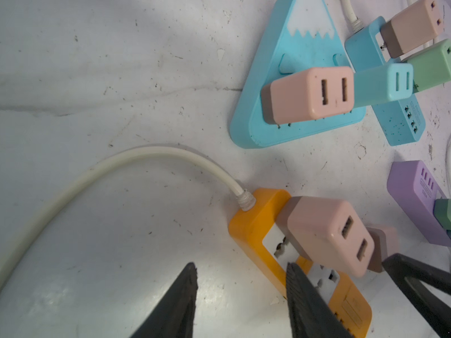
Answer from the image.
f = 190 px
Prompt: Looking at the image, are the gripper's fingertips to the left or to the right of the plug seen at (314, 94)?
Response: Left

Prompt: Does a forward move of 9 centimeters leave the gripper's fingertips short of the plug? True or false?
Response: False

